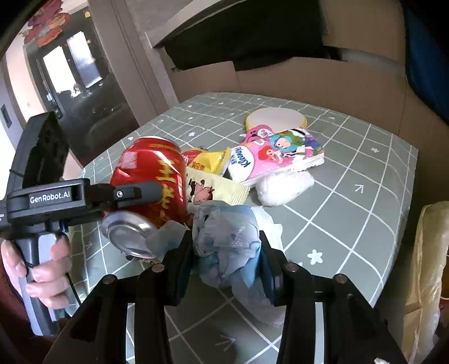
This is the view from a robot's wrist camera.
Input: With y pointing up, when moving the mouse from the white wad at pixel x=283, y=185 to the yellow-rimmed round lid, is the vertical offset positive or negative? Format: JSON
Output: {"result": "positive"}
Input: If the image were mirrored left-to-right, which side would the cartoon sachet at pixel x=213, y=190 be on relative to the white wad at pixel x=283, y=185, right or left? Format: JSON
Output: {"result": "right"}
